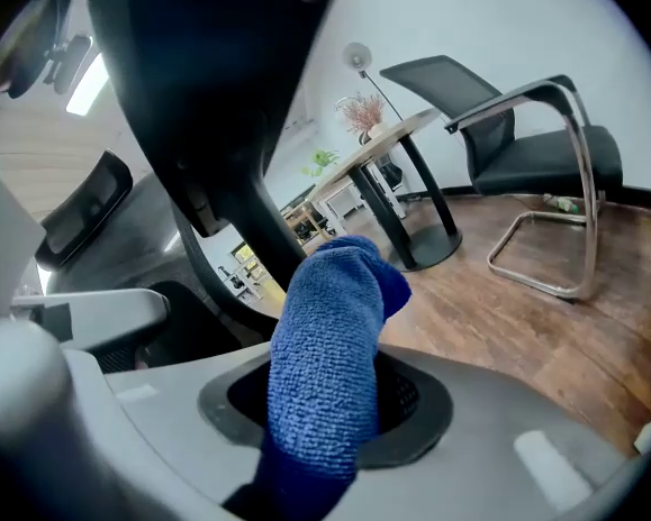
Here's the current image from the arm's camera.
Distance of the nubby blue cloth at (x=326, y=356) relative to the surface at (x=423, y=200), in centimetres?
241.0 centimetres.
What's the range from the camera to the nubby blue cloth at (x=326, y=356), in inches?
2.3 inches.
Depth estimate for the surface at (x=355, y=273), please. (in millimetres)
86 millimetres.
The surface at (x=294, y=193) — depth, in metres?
4.598 metres.
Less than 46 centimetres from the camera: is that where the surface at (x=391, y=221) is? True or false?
False.
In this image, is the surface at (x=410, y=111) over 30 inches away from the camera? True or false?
True.
